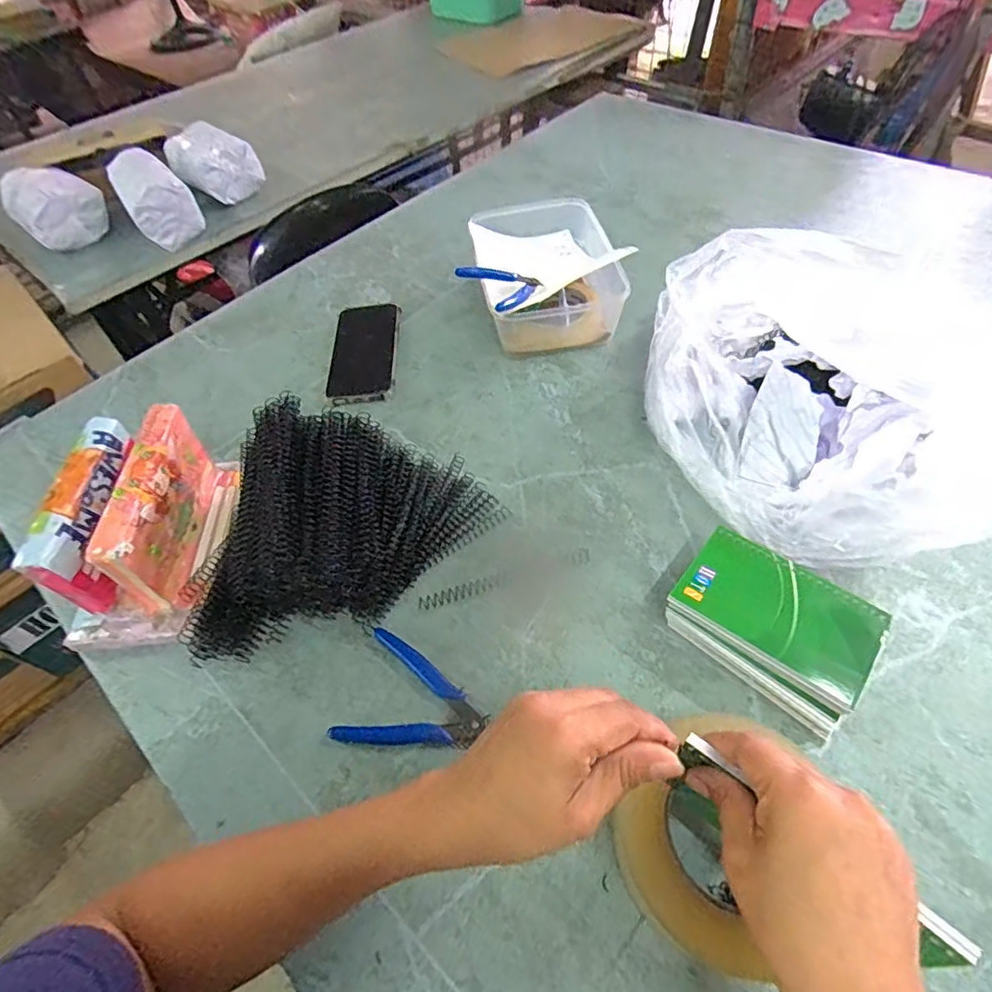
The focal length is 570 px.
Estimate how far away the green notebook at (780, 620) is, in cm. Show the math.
Edges: (685, 569), (872, 668)
Real size parallel to the image plane ≈ 15.4 cm
Apparent size = sqrt((872 - 685)^2 + (668 - 569)^2) = 212 px
Depth = focal length * real size / apparent size = 570 * 15.4 / 212 = 41.4 cm
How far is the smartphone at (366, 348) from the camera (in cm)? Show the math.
Edges: (367, 305), (357, 401)
Real size parallel to the image plane ≈ 11.6 cm
Apparent size = sqrt((367 - 357)^2 + (401 - 305)^2) = 97 px
Depth = focal length * real size / apparent size = 570 * 11.6 / 97 = 68.2 cm
